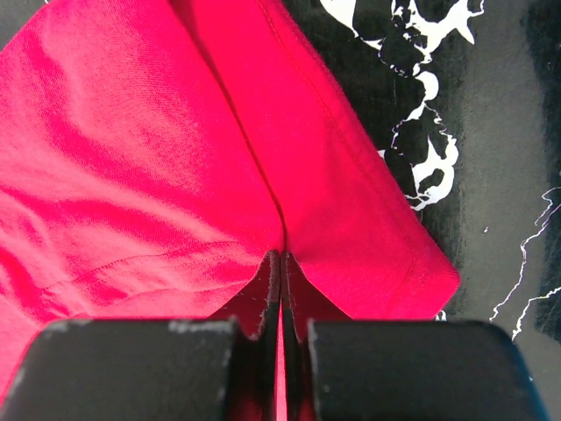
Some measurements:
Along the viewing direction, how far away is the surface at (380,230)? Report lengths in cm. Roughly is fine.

14 centimetres

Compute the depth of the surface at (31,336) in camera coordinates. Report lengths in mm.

206 millimetres

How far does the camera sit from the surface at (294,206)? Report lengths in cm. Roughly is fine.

14 centimetres

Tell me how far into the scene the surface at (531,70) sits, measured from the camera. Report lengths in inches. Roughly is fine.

4 inches

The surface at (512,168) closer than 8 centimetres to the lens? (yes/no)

No

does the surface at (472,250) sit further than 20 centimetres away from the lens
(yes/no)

No

